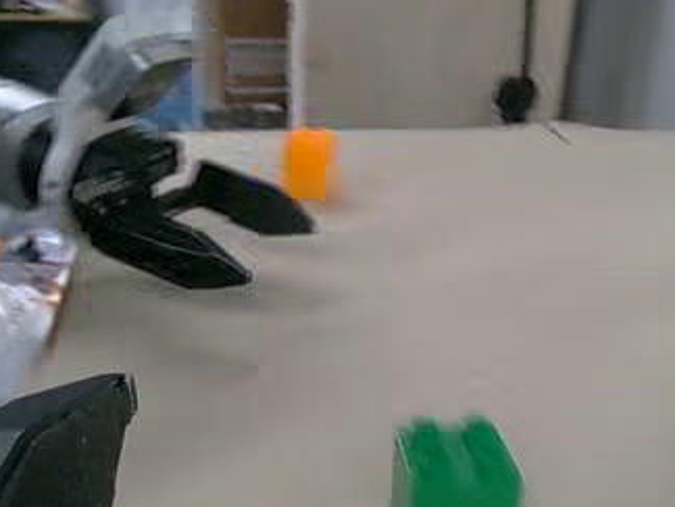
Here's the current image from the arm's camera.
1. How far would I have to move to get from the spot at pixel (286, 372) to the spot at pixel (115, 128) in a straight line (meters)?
0.157m
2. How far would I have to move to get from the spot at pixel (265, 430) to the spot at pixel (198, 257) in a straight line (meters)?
0.112m
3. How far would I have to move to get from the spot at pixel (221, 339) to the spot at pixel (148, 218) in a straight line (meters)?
0.075m
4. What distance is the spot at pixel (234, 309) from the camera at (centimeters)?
40.3cm
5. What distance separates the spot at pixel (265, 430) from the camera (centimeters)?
30.6cm
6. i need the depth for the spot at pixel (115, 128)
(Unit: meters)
0.415m
